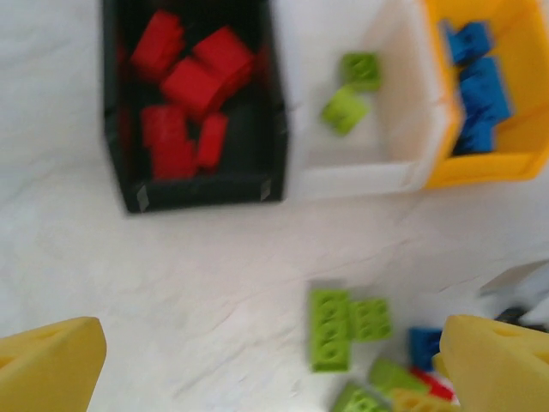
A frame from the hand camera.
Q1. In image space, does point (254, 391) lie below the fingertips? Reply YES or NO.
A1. YES

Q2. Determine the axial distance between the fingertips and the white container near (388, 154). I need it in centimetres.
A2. 23.9 centimetres

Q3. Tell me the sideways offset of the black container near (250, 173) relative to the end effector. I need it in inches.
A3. 0.6 inches left

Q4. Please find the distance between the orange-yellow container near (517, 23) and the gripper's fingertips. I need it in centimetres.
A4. 37.1 centimetres

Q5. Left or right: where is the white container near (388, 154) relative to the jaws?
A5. right

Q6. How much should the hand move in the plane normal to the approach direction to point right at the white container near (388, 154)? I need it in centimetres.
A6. 11.2 centimetres right / 2.3 centimetres down

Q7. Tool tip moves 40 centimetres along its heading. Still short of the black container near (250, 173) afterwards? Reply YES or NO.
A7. NO

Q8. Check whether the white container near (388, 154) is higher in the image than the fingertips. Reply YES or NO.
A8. YES

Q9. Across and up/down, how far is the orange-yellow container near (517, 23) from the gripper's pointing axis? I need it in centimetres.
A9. 22.7 centimetres right / 8.9 centimetres up

